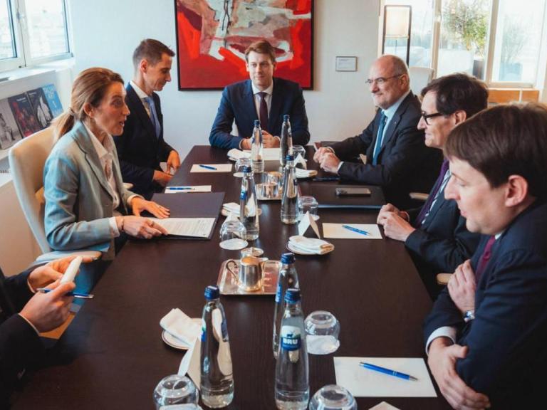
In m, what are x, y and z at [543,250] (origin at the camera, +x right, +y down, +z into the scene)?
(0.55, 0.09, 1.24)

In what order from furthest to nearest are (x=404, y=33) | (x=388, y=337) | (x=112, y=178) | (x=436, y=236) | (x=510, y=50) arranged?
(x=510, y=50) → (x=404, y=33) → (x=112, y=178) → (x=436, y=236) → (x=388, y=337)

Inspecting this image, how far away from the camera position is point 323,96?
17.5 ft

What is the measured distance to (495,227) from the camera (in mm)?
1386

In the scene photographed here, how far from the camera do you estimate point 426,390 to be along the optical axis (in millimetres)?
1293

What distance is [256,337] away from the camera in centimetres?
150

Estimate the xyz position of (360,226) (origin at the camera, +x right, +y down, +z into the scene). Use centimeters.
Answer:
(34, 9, 238)

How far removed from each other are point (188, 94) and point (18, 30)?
1.47m

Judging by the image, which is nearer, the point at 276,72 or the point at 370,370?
the point at 370,370

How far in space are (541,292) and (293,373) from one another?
0.53 m

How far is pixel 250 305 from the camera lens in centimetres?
168

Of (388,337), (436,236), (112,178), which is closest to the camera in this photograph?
(388,337)

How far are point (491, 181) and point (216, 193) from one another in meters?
1.62

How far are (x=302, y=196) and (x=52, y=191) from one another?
1071 millimetres

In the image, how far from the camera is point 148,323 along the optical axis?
1574mm

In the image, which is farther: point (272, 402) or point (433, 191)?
point (433, 191)

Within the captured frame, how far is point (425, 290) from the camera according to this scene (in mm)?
1793

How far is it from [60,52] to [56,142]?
3.96 m

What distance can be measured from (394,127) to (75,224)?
177 centimetres

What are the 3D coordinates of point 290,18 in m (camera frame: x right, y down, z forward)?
(0.14, -1.59, 5.14)

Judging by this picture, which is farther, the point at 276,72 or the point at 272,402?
the point at 276,72

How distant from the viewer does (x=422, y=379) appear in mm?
1337

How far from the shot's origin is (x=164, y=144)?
13.5 ft
